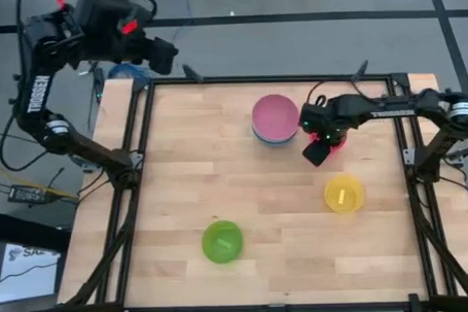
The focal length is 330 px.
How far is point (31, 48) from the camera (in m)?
0.494
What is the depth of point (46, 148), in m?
0.660
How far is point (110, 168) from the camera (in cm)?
88.3
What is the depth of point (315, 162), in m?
0.909
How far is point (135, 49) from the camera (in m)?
0.624
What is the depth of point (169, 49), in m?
0.608
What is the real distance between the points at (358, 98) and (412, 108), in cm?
12.6
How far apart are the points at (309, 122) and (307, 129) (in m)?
0.074
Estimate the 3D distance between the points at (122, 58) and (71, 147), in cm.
25.1
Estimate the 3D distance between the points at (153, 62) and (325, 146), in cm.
53.4
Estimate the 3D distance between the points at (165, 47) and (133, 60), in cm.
8.5
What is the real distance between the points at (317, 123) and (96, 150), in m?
0.552
